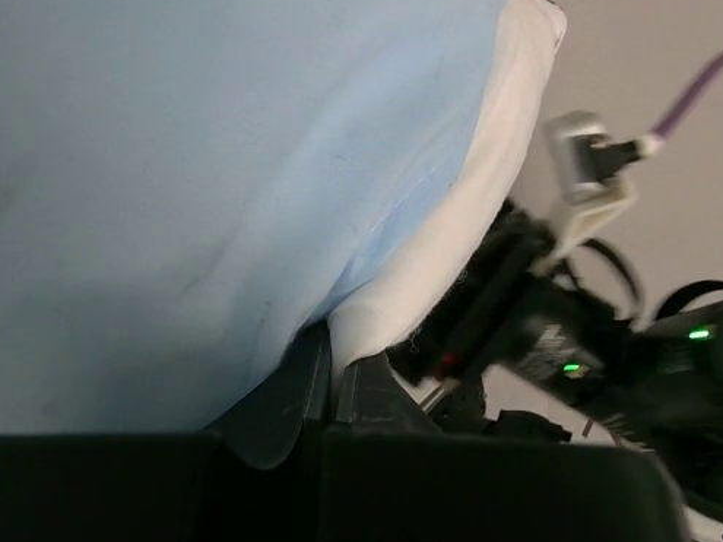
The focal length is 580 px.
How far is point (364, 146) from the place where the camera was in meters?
0.14

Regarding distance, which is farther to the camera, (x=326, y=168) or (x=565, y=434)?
(x=565, y=434)

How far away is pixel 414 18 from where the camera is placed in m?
0.15

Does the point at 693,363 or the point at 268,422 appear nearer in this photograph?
the point at 268,422

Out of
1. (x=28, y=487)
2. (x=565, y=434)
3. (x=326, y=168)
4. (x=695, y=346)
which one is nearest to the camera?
(x=28, y=487)

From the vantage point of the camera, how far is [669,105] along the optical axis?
656 millimetres

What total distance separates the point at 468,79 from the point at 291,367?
0.325ft

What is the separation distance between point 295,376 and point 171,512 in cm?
6.9

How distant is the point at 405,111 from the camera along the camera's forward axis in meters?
0.15

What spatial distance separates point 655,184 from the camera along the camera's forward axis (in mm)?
698

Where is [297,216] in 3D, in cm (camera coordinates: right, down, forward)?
(-1.5, -1.3, 13.6)

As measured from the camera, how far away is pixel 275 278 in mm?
132

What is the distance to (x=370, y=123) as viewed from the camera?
145 millimetres

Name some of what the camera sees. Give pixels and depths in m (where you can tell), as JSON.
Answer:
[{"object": "pillow", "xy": [472, 181], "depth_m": 0.162}, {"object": "pillowcase", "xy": [157, 138]}]

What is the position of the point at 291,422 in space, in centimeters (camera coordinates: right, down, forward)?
(-1.0, 2.2, 8.4)

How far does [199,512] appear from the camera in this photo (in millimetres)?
41

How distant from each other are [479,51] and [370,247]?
0.07 meters

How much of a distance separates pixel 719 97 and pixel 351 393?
692 mm
